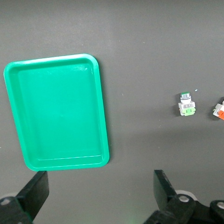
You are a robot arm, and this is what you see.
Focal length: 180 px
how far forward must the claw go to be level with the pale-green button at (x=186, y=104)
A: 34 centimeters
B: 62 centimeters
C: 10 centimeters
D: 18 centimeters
A: 34 centimeters
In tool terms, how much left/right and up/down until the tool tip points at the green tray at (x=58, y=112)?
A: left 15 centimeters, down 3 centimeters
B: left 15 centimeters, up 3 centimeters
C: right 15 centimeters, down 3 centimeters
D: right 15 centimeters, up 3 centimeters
B: left 15 centimeters, up 3 centimeters
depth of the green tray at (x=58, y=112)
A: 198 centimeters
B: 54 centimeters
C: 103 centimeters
B: 54 centimeters
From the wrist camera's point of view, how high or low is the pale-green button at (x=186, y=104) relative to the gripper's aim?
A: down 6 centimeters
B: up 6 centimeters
B: up 6 centimeters
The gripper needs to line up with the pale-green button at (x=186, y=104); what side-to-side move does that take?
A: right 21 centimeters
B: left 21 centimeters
A: right 21 centimeters
